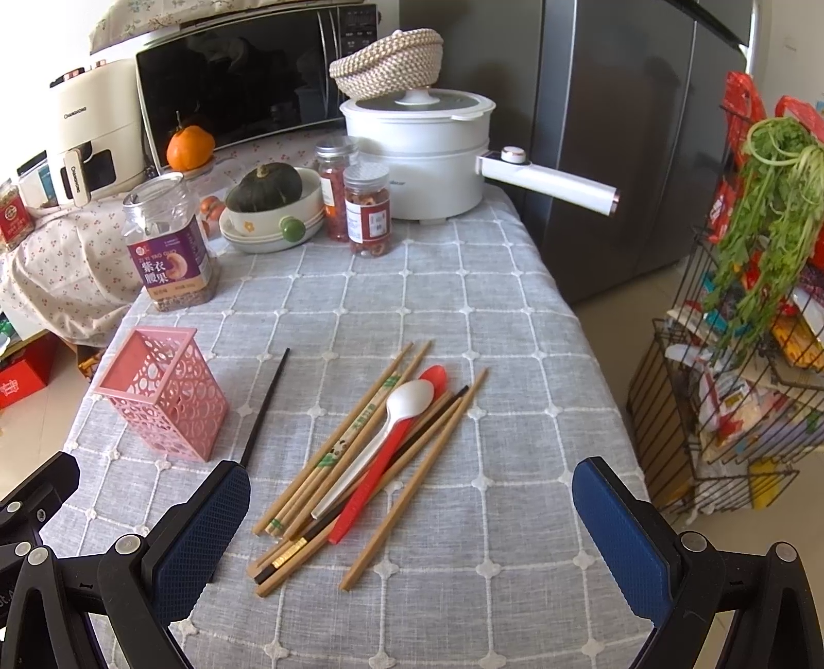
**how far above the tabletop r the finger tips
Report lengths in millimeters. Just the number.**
165

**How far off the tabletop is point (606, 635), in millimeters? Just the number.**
0

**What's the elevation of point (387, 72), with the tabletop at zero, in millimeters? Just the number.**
246

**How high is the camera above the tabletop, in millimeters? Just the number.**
282

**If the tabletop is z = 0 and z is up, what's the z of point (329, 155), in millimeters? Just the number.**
141

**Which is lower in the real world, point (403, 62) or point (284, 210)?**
point (284, 210)

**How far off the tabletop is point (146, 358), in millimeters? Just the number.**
71

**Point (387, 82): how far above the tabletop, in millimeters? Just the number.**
230

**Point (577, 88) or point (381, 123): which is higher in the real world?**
point (577, 88)

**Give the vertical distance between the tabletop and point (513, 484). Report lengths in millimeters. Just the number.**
0

